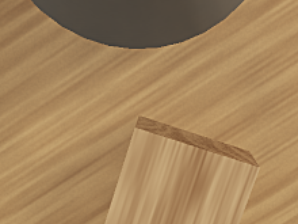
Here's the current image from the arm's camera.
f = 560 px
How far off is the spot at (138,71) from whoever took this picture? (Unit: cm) 19.8
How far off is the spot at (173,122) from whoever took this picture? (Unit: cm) 20.0
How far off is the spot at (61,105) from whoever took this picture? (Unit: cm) 20.0
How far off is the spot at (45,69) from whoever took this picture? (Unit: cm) 19.9
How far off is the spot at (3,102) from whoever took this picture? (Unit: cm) 20.1
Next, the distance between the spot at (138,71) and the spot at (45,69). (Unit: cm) 3.2
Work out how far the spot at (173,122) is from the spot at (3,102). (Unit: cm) 6.0
